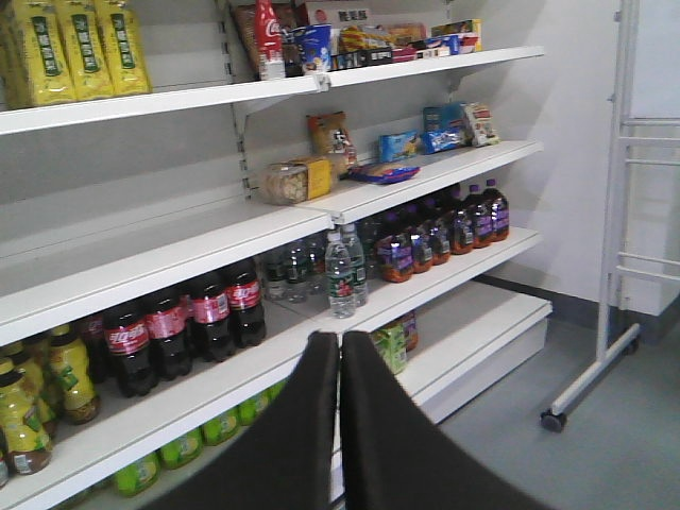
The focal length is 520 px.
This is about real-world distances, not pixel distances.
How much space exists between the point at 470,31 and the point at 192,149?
846mm

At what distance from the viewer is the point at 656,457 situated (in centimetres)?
133.3

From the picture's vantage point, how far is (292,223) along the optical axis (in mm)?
1108

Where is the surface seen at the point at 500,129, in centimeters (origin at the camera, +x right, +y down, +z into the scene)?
(61.2, -41.4, 195.4)

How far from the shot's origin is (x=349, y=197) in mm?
1274

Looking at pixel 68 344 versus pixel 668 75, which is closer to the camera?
pixel 68 344

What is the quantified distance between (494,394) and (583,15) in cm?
121.1

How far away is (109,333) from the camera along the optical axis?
1026 mm

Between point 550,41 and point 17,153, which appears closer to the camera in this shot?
point 17,153

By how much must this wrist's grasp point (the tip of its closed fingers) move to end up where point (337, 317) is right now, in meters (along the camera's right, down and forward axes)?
(0.002, 0.163, 1.192)

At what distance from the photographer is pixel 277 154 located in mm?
1436

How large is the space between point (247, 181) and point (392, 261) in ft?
1.483

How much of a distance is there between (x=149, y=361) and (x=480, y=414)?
979mm

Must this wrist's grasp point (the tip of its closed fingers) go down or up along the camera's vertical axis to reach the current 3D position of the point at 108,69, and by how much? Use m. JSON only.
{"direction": "up", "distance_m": 0.324}

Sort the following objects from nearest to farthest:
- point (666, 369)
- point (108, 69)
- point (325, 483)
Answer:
point (325, 483), point (108, 69), point (666, 369)

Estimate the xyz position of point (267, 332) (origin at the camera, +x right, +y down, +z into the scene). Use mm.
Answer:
(-169, 225, 1284)

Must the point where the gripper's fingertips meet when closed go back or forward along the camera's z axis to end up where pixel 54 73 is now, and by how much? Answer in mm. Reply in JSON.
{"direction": "forward", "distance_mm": 733}

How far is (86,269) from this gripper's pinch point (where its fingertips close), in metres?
0.972

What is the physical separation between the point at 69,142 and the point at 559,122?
149.5cm

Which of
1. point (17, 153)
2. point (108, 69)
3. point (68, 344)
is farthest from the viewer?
point (17, 153)

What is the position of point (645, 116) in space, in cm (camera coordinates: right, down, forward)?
(75.8, -30.5, 129.2)

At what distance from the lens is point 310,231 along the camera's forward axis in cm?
111.9

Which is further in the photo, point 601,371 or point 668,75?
point 601,371

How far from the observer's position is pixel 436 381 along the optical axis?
1444mm

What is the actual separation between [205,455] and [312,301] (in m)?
0.457

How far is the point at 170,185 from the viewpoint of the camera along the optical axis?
1.252 m

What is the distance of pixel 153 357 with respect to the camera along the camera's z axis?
110.2 cm
